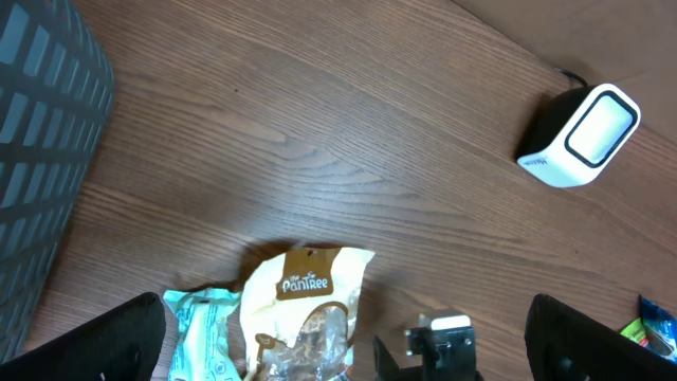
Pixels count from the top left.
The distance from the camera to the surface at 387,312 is 445 millimetres.
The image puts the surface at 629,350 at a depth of 63 millimetres.
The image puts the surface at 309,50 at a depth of 402 millimetres.
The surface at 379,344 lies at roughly 384 millimetres from the camera.
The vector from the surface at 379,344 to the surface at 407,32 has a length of 381 millimetres.
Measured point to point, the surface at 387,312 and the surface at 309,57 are 331 millimetres apart.
